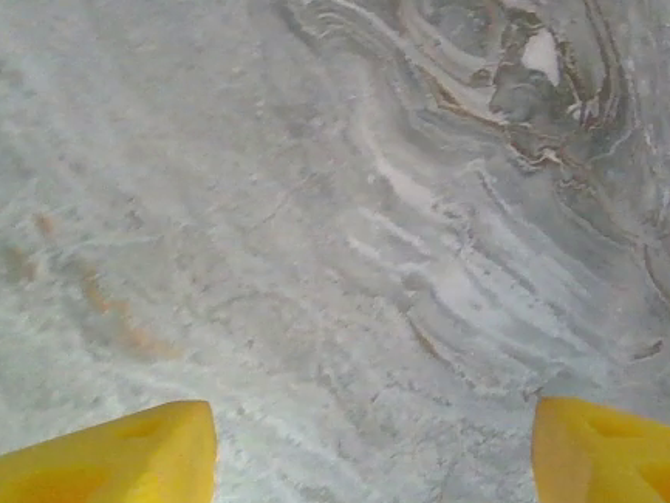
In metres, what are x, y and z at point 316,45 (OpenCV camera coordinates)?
(-0.005, -0.057, 0.166)

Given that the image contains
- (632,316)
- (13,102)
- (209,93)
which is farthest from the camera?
(632,316)

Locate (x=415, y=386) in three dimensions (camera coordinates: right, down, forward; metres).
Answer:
(0.026, 0.044, 0.201)

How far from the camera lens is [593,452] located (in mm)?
72

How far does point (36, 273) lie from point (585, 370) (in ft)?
0.685

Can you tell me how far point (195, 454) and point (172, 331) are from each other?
0.231ft

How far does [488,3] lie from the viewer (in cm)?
19.8

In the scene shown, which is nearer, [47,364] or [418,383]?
[47,364]

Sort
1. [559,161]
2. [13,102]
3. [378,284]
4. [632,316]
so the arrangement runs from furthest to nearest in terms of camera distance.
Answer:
[632,316], [559,161], [378,284], [13,102]

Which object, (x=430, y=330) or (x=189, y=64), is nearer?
(x=189, y=64)

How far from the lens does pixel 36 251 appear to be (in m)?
0.136

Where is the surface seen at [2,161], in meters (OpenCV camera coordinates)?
(-0.070, -0.019, 0.130)

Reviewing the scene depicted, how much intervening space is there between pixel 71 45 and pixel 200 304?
0.224 feet

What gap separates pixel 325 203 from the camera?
0.571 ft

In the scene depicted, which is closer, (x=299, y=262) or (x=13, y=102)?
(x=13, y=102)

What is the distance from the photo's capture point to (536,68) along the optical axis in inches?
8.44

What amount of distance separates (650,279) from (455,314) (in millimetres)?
122

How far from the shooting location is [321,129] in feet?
0.557

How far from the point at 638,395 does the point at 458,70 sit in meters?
0.178

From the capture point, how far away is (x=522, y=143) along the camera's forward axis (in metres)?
0.215

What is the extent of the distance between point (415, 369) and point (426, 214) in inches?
1.98

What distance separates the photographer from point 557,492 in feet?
0.280

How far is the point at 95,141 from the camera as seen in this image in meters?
0.139
